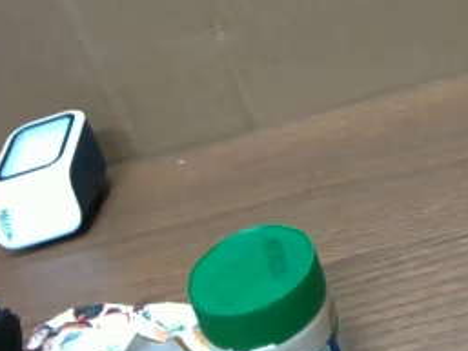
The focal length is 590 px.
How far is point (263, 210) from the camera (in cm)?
50.5
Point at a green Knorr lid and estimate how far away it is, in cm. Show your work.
Position in the image: (255, 280)
Edges: (195, 310), (320, 264)
Apparent span = √((320 - 195)² + (310 - 264)²) = 133 px
Actual span ≈ 6.2 cm
Distance = focal length · actual span / apparent span = 590 · 6.2 / 133 = 27.5 cm
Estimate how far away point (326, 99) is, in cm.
64.8
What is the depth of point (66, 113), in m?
0.62
